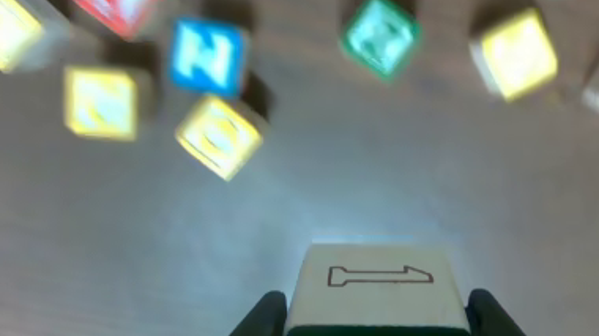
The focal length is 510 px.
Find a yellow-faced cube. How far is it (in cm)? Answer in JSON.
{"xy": [101, 87], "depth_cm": 24.0}
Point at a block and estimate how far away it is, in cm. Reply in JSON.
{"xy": [511, 51], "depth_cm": 24.5}
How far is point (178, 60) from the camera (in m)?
0.239
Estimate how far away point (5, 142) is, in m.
0.274
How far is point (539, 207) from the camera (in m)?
0.293
